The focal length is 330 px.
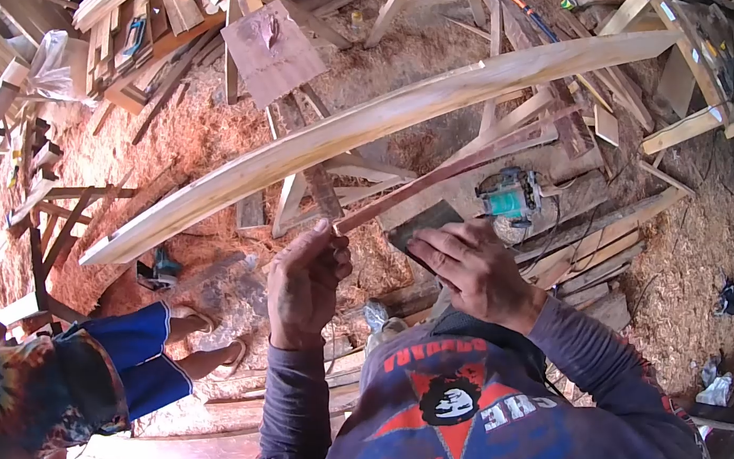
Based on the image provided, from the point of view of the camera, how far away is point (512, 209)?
1.34 m

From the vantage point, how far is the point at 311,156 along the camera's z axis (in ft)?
2.29

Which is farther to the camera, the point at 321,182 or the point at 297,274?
the point at 321,182

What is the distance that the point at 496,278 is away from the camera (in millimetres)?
327

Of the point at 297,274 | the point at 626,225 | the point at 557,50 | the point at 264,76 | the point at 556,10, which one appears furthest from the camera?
the point at 556,10

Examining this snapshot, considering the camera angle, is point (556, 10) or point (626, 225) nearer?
point (626, 225)

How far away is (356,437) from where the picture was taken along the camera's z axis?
0.32 metres

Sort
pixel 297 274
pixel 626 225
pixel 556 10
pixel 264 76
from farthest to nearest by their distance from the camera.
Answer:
pixel 556 10
pixel 626 225
pixel 264 76
pixel 297 274

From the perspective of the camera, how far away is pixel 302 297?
1.087ft

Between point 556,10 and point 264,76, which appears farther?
point 556,10

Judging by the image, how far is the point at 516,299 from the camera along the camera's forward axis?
0.33 metres

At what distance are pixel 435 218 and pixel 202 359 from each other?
1364 mm

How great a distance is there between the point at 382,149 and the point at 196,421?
1916mm

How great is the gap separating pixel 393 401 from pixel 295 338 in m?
0.15

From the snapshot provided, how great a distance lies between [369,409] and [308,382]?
99mm

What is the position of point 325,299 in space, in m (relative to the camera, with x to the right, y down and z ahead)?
(-0.047, 0.079, 0.356)

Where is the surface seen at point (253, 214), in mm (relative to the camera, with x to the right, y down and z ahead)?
(-540, -72, 1488)

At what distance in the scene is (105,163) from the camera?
1.62m

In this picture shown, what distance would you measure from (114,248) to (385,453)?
74.7 cm

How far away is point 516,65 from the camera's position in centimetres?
58.0

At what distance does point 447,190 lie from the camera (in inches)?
55.90

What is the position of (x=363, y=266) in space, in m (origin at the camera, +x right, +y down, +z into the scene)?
(-0.015, 0.174, 1.502)

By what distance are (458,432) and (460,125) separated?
1510 mm
